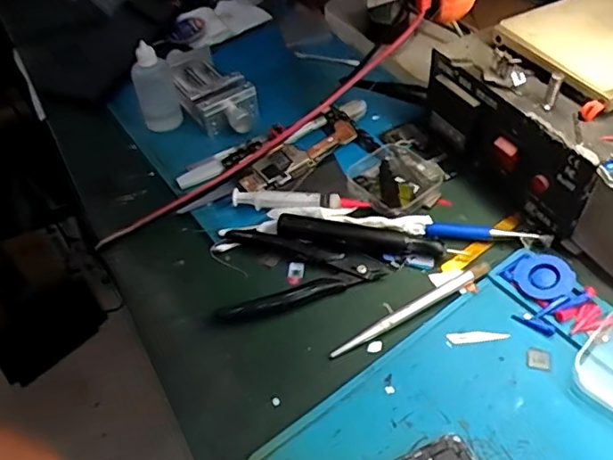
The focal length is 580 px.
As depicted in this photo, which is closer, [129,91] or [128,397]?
[129,91]

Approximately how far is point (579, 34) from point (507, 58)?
90 mm

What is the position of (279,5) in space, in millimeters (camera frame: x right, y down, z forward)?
(-34, -279, 723)

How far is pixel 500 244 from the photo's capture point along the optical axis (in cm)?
43.3

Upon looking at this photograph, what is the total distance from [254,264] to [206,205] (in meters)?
0.07

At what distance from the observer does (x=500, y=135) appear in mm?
426

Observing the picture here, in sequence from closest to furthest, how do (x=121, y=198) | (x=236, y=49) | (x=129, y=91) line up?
(x=121, y=198)
(x=129, y=91)
(x=236, y=49)

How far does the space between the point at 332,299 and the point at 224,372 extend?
9.1 centimetres

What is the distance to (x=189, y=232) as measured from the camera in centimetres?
46.0

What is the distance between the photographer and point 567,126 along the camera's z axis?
38.6 cm

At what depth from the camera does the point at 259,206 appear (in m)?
0.47

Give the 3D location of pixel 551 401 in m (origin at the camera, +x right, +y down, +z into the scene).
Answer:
(0.148, 0.104, 0.351)

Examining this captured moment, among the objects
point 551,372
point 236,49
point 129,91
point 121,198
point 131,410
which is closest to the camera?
point 551,372

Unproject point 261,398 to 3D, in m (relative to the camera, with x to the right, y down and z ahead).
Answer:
(-0.028, 0.106, 0.365)

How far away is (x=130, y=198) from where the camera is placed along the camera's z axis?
49.3 centimetres

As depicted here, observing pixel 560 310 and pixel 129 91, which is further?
pixel 129 91

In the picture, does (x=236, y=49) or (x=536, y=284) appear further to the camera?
(x=236, y=49)

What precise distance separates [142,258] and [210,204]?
7.3 cm

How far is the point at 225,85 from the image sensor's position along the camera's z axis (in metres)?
0.54

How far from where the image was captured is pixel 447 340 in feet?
1.25

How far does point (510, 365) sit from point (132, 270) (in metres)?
0.28

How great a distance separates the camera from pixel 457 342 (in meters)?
0.38

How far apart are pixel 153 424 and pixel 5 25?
80.0 cm
